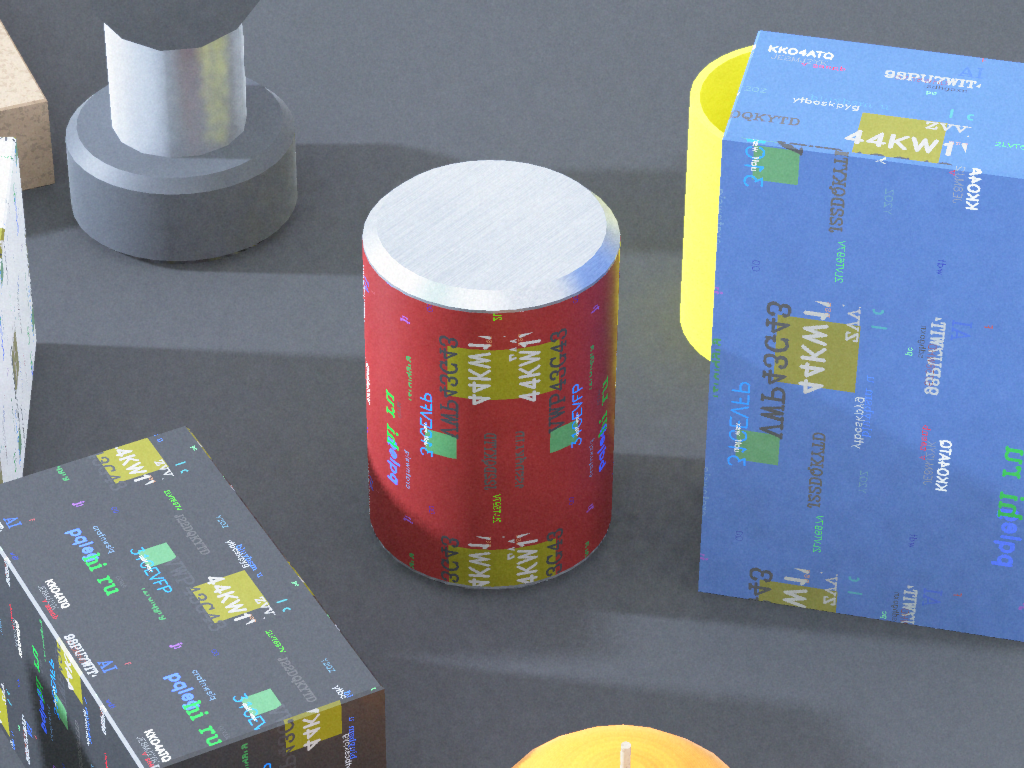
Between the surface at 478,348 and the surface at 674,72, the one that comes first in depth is the surface at 478,348.
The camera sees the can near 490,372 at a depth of ninety-four centimetres.
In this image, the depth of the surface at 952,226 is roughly eighty-nine centimetres.
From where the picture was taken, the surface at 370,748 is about eighty-five centimetres away.
